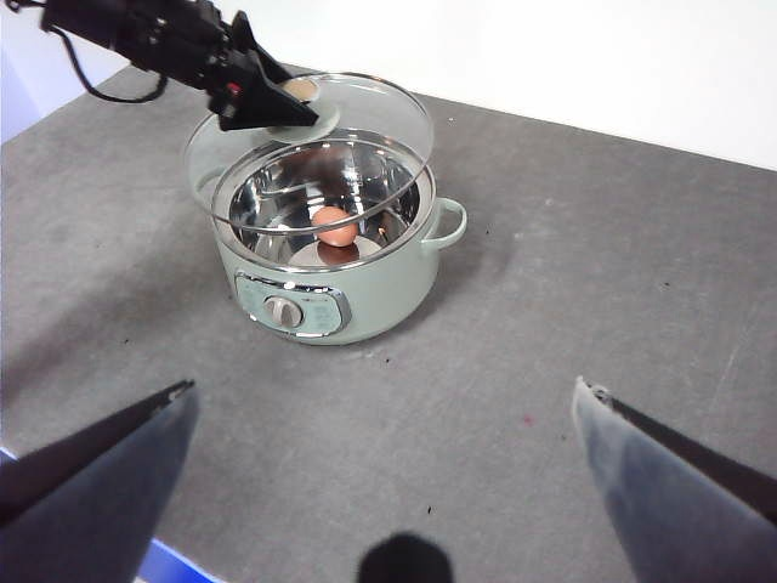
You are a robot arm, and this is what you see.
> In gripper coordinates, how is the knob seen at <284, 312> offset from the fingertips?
Left 10.9 cm, then down 13.9 cm, then forward 36.9 cm.
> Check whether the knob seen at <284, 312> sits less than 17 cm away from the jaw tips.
No.
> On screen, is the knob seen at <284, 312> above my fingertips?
Yes.
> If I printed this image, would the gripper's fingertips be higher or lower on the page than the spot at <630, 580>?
Higher.
